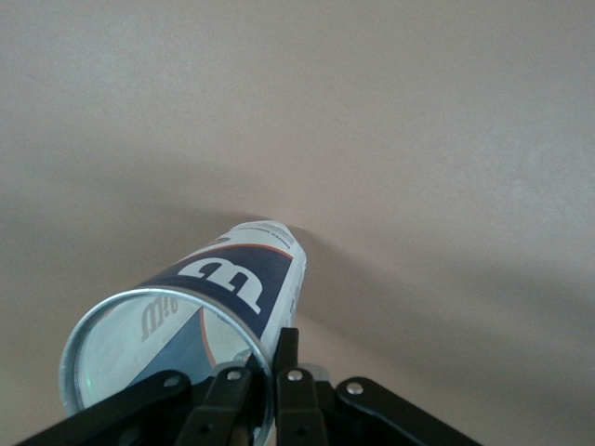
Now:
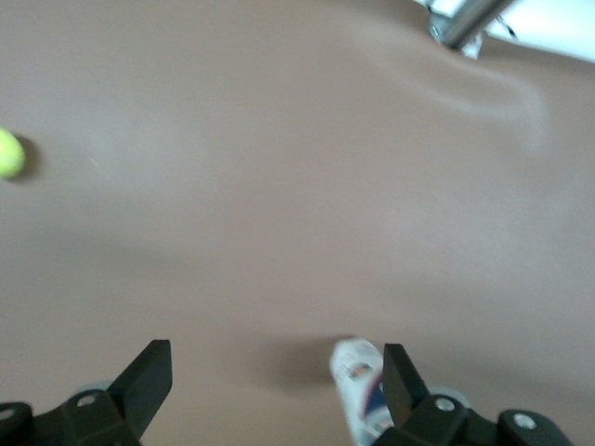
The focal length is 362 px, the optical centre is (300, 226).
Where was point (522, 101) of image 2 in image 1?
out of view
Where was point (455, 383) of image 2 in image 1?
[469, 300]
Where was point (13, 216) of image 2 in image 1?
out of view
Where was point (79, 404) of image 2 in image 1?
on the gripper
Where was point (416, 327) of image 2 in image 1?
[409, 201]
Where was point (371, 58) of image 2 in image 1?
out of view
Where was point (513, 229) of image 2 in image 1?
out of view
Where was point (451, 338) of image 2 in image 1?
[469, 225]
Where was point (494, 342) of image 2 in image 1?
[547, 236]
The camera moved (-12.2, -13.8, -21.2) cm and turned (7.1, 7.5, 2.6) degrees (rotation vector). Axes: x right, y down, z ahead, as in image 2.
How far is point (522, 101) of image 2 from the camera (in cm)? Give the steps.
In image 1: out of view, so can't triangulate
Estimated depth ≈ 53.8 cm
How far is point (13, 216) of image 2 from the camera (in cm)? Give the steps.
In image 1: out of view, so can't triangulate
Estimated depth ≈ 51.5 cm
